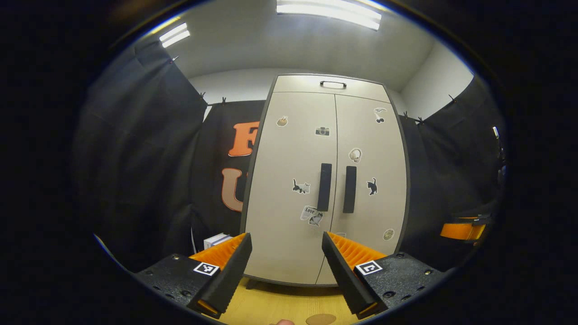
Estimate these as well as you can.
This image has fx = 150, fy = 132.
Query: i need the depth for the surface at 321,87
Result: 51.0 centimetres
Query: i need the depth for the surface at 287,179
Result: 40.5 centimetres
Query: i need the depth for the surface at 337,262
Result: 8.6 centimetres
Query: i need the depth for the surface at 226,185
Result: 89.6 centimetres
